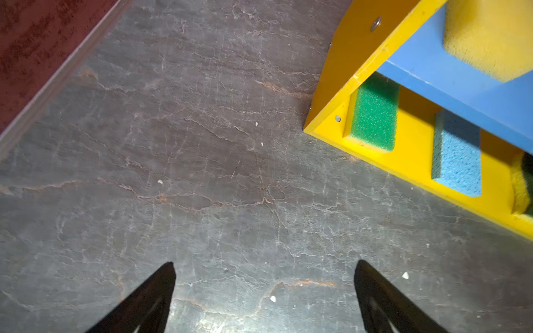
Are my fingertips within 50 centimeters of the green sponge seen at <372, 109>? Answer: Yes.
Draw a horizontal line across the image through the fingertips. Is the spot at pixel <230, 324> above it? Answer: No.
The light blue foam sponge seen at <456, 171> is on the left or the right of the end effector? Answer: right
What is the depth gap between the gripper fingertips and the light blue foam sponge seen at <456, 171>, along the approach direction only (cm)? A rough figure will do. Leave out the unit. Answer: 19
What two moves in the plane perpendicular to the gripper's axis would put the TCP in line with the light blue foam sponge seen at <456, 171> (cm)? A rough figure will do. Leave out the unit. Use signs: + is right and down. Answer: 30, 5
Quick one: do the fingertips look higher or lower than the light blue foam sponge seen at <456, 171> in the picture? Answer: Lower.
